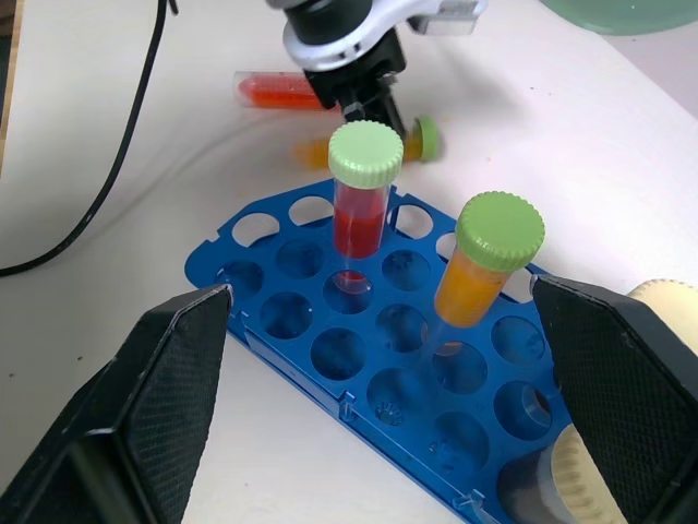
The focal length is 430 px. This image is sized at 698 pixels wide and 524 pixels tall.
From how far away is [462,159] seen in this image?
349mm

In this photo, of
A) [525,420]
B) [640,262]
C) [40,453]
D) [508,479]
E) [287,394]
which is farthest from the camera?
[640,262]

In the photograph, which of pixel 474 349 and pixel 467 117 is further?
pixel 467 117

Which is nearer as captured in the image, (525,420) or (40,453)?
(40,453)

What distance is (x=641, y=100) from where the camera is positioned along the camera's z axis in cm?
40.1

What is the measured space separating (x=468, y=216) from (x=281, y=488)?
0.543 feet

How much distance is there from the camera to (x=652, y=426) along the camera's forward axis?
2.47 inches

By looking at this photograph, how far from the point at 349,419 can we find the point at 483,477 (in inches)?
2.67

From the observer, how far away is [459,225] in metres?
0.178

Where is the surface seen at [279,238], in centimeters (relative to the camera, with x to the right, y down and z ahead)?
(-3.8, -1.3, 24.9)

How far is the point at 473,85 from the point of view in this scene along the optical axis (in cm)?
40.3

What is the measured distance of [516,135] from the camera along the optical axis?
368 mm

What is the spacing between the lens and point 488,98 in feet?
1.292

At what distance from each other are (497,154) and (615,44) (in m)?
0.234

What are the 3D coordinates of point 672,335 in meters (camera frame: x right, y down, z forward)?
(0.051, 0.012, 0.067)

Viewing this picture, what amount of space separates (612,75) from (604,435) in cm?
46.0

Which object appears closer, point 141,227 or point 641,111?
point 141,227

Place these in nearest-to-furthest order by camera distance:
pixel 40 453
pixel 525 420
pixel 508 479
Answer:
pixel 40 453
pixel 508 479
pixel 525 420

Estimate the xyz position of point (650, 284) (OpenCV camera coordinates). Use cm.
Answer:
(11.6, 0.9, 16.3)

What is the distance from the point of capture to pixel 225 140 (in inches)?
13.94

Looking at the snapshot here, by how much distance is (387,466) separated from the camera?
228mm

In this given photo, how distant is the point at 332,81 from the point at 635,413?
0.806ft

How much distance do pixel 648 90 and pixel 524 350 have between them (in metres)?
0.342
